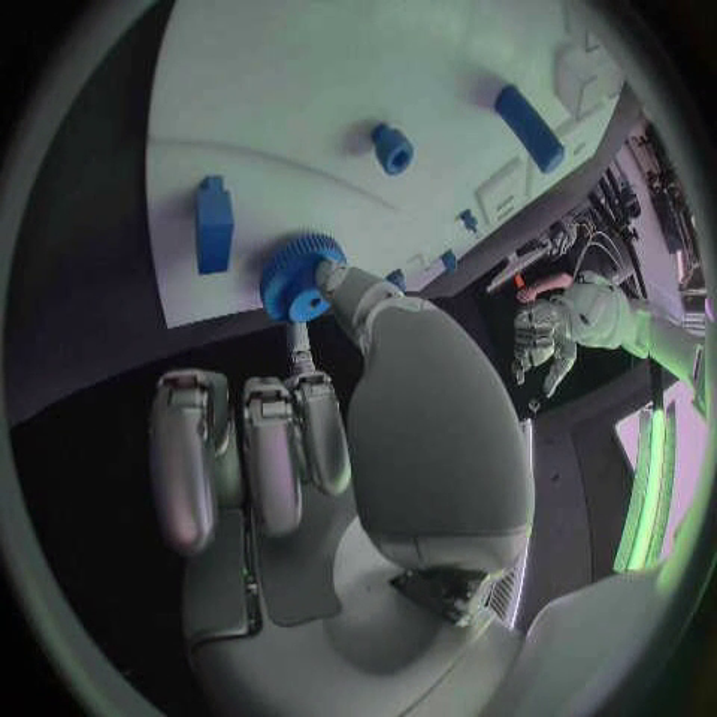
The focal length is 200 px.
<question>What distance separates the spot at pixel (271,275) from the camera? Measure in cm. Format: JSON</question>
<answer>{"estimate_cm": 11.3}</answer>
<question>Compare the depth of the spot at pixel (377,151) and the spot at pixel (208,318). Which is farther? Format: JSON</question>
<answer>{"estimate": "spot at pixel (208,318)"}</answer>
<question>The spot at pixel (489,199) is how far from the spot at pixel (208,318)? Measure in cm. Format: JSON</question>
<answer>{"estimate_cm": 26.8}</answer>
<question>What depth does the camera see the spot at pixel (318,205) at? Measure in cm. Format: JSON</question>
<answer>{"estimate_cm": 9.0}</answer>
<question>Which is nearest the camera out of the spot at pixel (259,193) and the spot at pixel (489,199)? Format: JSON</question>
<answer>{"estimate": "spot at pixel (259,193)"}</answer>
